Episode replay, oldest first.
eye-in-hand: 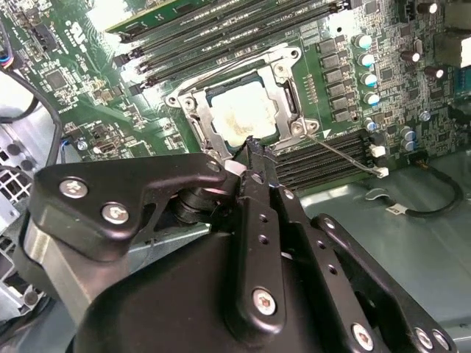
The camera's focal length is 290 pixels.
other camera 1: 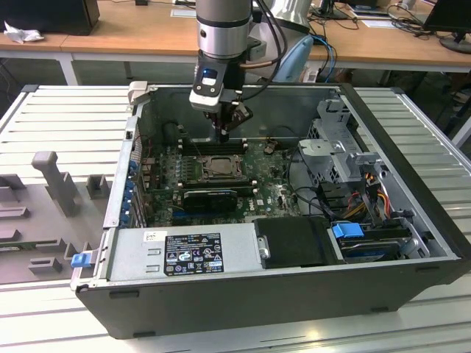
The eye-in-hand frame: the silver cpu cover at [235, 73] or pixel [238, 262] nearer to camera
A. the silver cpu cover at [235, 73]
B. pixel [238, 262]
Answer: B.
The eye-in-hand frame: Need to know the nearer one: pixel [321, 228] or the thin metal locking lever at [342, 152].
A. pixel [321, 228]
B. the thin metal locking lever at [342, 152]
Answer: A.
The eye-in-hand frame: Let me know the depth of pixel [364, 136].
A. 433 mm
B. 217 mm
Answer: B.
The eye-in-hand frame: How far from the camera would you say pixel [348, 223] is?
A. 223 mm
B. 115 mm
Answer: A.
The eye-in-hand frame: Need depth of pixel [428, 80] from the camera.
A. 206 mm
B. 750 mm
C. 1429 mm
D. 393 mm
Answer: A.
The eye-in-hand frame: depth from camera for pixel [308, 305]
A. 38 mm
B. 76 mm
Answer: B.
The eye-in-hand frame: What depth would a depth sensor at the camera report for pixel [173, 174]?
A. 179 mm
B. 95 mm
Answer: B.
